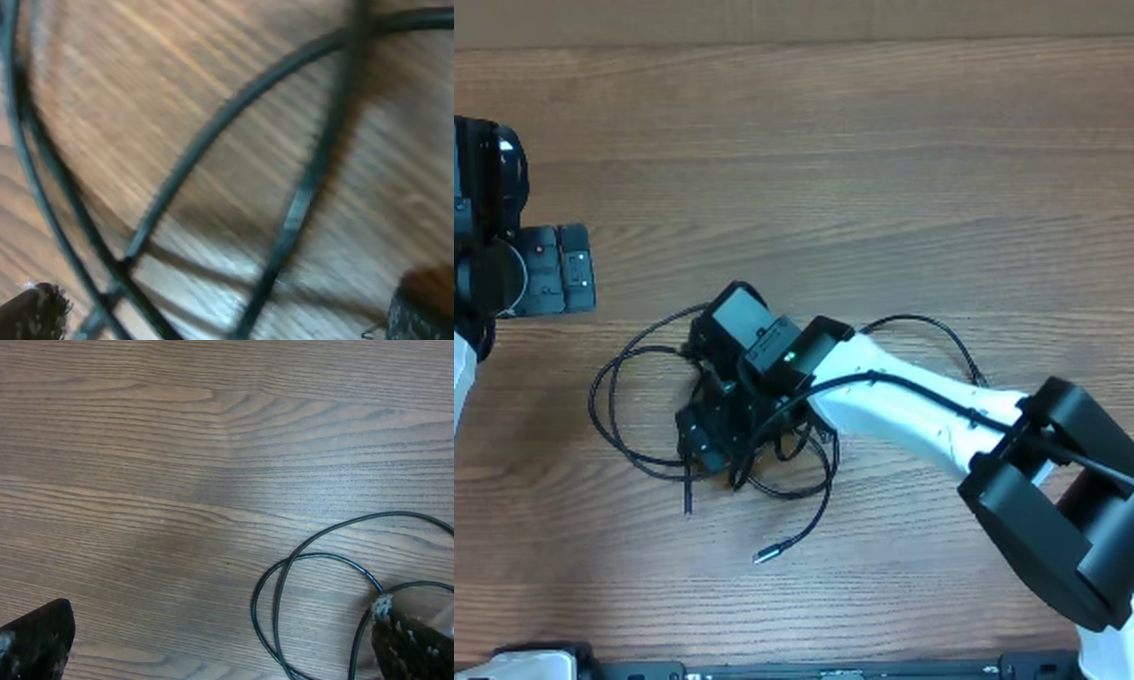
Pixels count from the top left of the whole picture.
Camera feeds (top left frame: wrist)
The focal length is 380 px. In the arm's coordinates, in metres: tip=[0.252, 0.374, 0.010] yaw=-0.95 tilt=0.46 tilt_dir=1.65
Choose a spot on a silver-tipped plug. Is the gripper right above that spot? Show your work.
Silver-tipped plug: at (79, 335)
Where the gripper would land: (256, 273)
Offset right in the image ~ -0.074 m
Offset up in the image ~ -0.044 m
Image right, in the arm's axes = (cos(yaw), sin(yaw)) = (cos(-0.95), sin(-0.95)) = (0.582, -0.813)
Image up, in the arm's axes = (-sin(yaw), cos(yaw)) = (0.813, 0.582)
Move = offset right * image right + offset up * image up = -0.074 * (0.582, -0.813) + (-0.044) * (0.813, 0.582) = (-0.079, 0.035) m
New position = tip + move = (0.252, 0.374) + (-0.079, 0.035) = (0.173, 0.409) m
Length of the move = sqrt((-0.079)**2 + 0.035**2) = 0.086 m
Lined up (within 0.02 m)? 0.086 >= 0.02, so no
